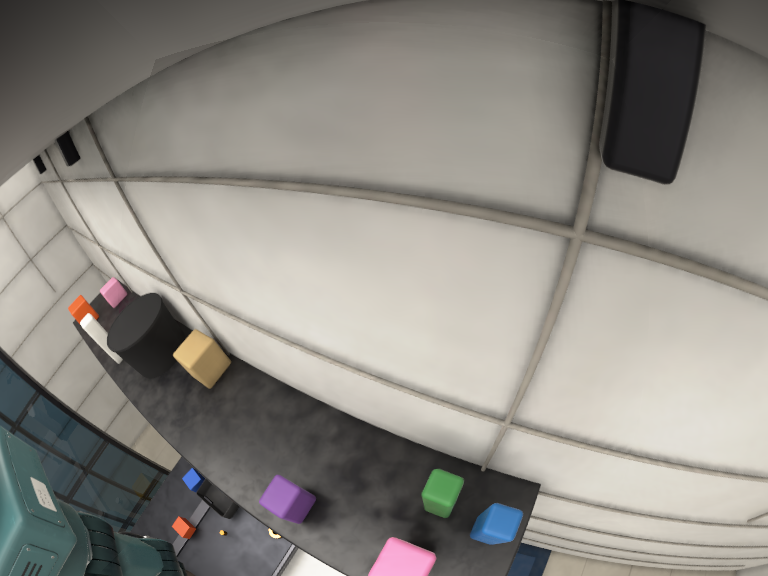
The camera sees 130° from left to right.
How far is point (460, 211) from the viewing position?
0.211 metres

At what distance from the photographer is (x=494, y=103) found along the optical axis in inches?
6.37

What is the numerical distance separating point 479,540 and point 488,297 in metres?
0.479

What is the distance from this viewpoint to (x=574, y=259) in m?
0.193

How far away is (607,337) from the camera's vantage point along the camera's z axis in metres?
0.233

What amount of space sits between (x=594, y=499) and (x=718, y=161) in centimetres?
66.7

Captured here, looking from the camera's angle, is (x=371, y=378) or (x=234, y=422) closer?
(x=371, y=378)

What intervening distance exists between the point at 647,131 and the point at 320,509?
717 mm

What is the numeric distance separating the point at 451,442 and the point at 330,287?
0.375 meters

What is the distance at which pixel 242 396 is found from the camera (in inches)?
30.02

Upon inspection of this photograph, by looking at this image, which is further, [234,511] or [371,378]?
[234,511]

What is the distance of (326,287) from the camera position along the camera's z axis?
1.233 feet

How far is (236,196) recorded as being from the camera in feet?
1.101

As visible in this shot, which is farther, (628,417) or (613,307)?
(628,417)

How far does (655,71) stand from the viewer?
84 millimetres

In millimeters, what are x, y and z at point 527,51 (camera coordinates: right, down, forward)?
(73, -120, 132)

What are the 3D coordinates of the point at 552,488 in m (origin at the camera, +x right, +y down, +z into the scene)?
(0.332, 0.395, 0.527)

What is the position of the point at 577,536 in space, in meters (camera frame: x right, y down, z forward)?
(0.656, 0.842, 0.794)

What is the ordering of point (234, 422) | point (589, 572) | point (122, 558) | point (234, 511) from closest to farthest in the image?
point (122, 558) → point (234, 422) → point (234, 511) → point (589, 572)

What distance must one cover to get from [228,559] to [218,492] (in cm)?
23.7

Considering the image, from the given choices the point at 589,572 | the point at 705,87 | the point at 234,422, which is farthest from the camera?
the point at 589,572

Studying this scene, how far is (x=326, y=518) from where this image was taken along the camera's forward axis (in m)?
0.543

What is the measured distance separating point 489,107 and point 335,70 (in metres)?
0.102
